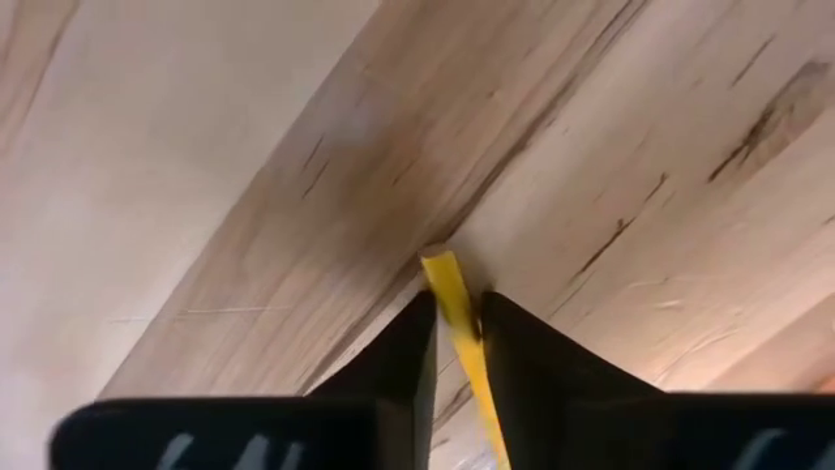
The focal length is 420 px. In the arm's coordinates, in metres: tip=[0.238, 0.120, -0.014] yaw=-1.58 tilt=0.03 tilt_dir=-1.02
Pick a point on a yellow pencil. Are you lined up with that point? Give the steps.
Yellow pencil: pixel (450, 294)
Where the gripper would land: (466, 306)
Offset right in the image: about -0.004 m
Offset up in the image: about 0.006 m
Image right, in the arm's axes = (cos(yaw), sin(yaw)) = (cos(-1.58), sin(-1.58)) = (-0.009, -1.000)
Image up, in the arm's axes = (-sin(yaw), cos(yaw)) = (1.000, -0.009)
Move = offset right * image right + offset up * image up = -0.004 * (-0.009, -1.000) + 0.006 * (1.000, -0.009) = (0.006, 0.004) m
Target = tip + move = (0.238, 0.120) + (0.006, 0.004) = (0.244, 0.124) m
Distance to move = sqrt(0.006^2 + 0.004^2) = 0.007 m
Lined up (within 0.02 m)? 0.007 < 0.02, so yes
